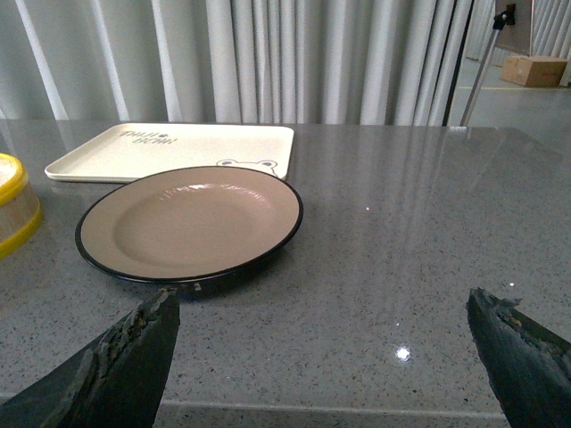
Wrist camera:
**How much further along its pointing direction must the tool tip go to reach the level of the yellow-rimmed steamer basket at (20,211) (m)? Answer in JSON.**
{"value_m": 0.269}

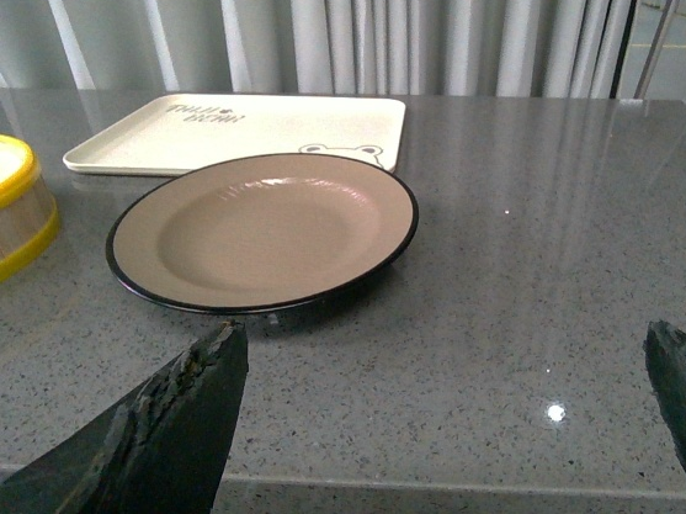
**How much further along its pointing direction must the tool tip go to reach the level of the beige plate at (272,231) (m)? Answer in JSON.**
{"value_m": 0.268}

